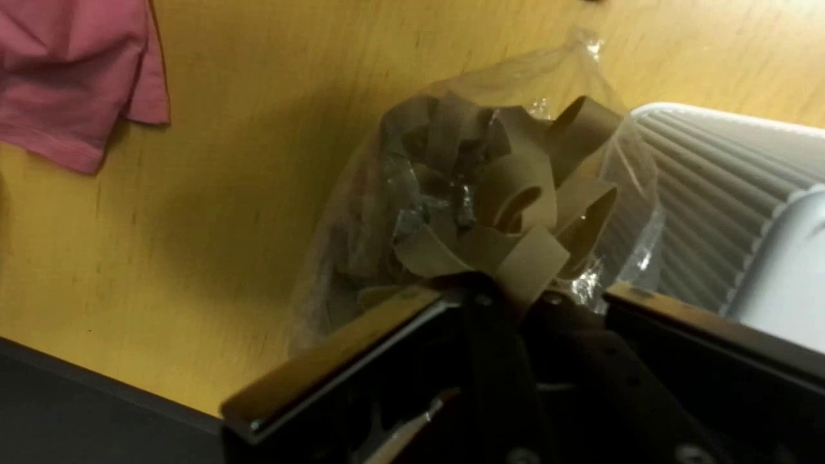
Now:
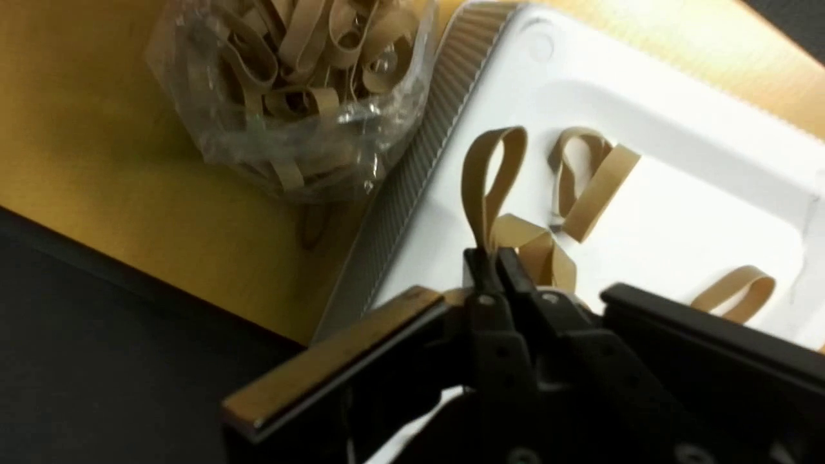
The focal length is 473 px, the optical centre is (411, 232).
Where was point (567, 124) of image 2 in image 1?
out of view
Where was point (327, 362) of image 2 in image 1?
on the gripper
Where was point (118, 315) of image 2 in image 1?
out of view
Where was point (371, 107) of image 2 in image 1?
hidden
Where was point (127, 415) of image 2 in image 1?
out of view
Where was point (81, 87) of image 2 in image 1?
[214, 277]
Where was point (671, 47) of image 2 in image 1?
out of view
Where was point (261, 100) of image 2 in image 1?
hidden
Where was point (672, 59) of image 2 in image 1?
out of view
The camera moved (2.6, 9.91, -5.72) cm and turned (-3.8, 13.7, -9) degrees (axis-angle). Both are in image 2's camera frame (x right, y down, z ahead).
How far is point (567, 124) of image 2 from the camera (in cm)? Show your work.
In image 1: out of view, so can't triangulate
Depth ≈ 24.2 cm
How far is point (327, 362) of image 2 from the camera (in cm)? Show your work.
In image 1: it moves with the camera, so can't triangulate
Depth ≈ 10.0 cm
